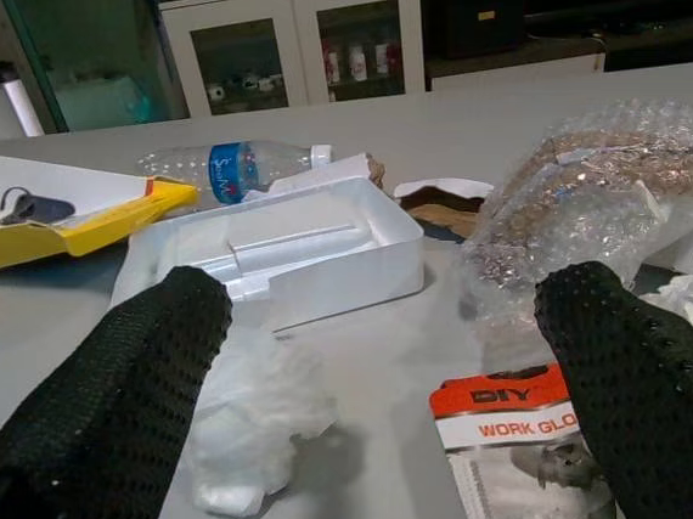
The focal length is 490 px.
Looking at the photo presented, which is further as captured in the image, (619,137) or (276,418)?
(619,137)

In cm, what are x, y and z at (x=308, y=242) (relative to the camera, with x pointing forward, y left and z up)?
(24.0, 1.8, 0.8)

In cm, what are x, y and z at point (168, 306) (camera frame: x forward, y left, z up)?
(8.2, 2.9, -0.8)

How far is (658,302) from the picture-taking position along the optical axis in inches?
6.86

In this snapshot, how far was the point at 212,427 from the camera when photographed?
153mm

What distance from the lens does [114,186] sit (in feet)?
1.108

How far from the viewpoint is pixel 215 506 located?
158 millimetres

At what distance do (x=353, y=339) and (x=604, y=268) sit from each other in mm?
138

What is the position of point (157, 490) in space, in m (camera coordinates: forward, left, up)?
(0.072, 0.027, -0.033)

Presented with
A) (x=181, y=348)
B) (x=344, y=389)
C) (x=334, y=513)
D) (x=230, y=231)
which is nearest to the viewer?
(x=181, y=348)

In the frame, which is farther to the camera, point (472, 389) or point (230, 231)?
point (230, 231)

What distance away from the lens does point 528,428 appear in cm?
15.3

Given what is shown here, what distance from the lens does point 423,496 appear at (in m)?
0.155

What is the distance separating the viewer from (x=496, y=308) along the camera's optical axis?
0.631 ft

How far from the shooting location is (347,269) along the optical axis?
0.741 ft

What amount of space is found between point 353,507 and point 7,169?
0.340 metres

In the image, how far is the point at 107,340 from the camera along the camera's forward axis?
2.79 inches

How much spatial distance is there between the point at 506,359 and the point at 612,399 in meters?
0.111

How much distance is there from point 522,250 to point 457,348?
0.048 meters

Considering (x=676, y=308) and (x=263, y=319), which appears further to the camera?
(x=263, y=319)

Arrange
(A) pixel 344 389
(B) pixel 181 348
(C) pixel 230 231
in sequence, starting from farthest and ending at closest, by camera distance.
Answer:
1. (C) pixel 230 231
2. (A) pixel 344 389
3. (B) pixel 181 348

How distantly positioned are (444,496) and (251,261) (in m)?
0.131
